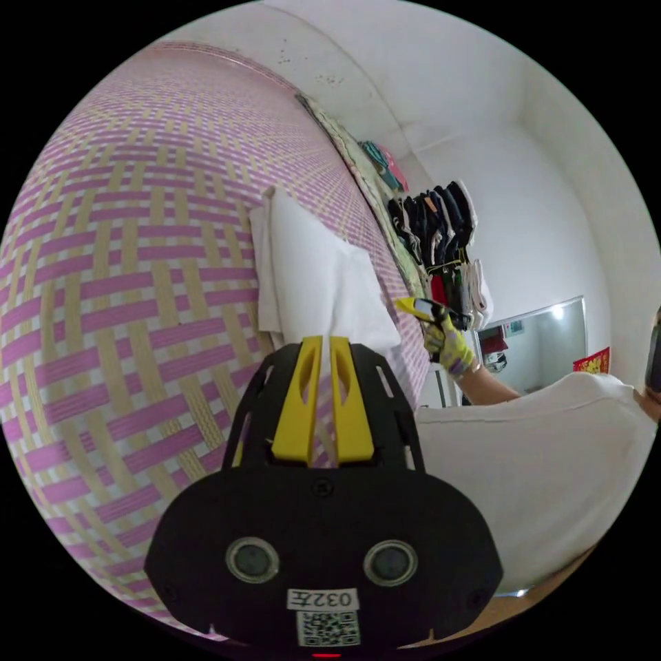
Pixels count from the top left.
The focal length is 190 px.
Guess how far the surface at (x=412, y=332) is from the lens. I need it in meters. 0.689m.
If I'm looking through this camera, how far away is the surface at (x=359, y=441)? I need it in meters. 0.065m.
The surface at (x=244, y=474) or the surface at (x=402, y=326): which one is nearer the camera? The surface at (x=244, y=474).
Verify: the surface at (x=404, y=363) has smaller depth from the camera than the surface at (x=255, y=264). No.
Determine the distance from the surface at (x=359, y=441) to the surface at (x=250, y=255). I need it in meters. 0.202m.
